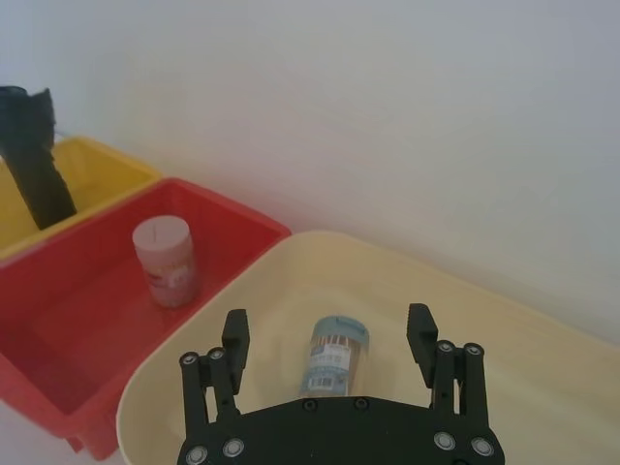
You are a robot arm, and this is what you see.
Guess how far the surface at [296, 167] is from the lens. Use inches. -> 15 inches from the camera.
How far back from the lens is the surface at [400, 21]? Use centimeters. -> Depth: 27 centimeters.
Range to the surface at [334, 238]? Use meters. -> Approximately 0.36 meters.
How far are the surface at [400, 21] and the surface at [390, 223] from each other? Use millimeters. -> Close to 171 millimeters.
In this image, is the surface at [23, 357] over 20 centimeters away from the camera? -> yes
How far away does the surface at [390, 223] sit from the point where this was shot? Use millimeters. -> Estimated at 364 millimeters.
